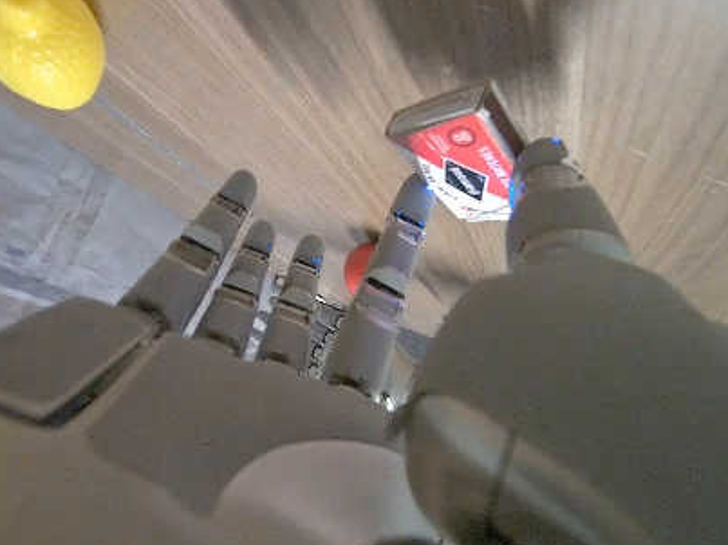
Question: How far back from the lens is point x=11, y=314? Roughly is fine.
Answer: around 479 mm

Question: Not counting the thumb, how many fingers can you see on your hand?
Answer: I can see four fingers besides the thumb.

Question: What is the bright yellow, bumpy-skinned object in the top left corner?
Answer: A lemon

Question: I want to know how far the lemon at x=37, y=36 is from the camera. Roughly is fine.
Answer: around 168 mm

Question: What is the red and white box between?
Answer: It is between the tips of my thumb and a finger.

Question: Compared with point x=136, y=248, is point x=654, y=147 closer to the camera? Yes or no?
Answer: yes

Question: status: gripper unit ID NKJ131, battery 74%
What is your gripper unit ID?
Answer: NKJ131

